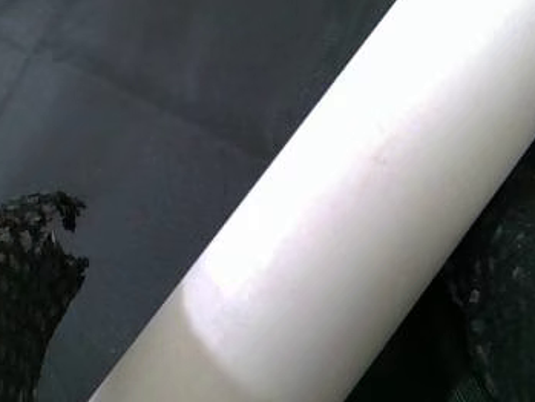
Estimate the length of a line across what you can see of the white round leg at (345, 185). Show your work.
True span ~ 2.9 cm
Edges: (288, 142), (443, 260)
Span in pixels = sqrt((443 - 288)**2 + (260 - 142)**2) = 195 px
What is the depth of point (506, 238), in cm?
7.8
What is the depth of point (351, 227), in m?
0.08
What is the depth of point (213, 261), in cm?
9.4
